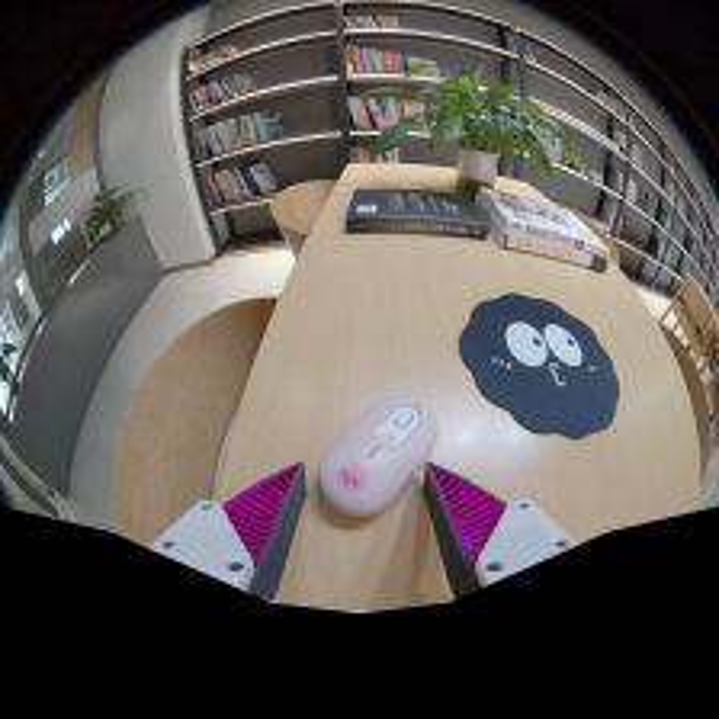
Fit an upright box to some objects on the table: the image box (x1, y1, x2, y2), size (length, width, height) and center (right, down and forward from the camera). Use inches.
pink computer mouse: [318, 398, 437, 517], [3.7, 2.1, 1.7], [0.6, 2.8, 7.5] in

